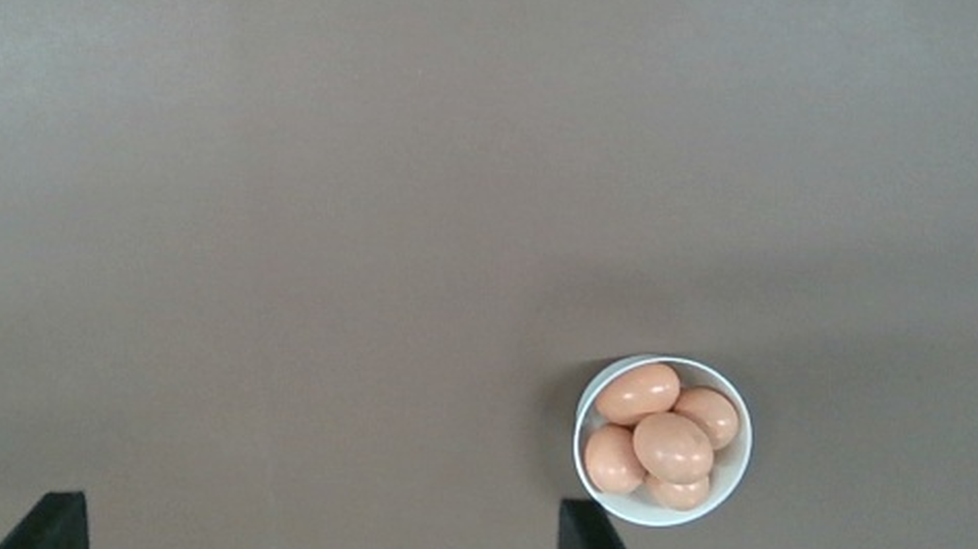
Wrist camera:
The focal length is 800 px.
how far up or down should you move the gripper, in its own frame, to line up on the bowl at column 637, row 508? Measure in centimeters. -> down: 17.6 cm
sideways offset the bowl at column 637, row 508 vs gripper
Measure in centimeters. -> right: 18.6 cm
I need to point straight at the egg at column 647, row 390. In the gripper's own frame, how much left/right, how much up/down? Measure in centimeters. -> right: 19.2 cm; down: 9.5 cm
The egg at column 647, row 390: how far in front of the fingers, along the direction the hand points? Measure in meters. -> 0.361 m
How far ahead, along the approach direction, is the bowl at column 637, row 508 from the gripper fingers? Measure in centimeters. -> 35.5 cm
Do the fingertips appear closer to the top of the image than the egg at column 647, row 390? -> no
